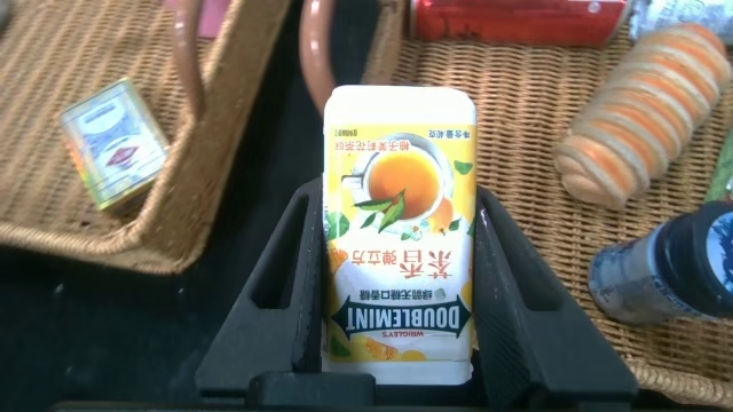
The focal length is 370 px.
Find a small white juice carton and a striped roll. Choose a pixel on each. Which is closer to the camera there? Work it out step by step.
Small white juice carton: pixel (399, 136), depth: about 9.5 cm
Striped roll: pixel (641, 109), depth: about 22.8 cm
Compare the depths: 9.5 < 22.8
Answer: small white juice carton
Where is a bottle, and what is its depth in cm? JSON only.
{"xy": [676, 269], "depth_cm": 16.2}
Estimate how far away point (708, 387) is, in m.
0.16
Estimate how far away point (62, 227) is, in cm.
27.2
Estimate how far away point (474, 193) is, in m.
0.10
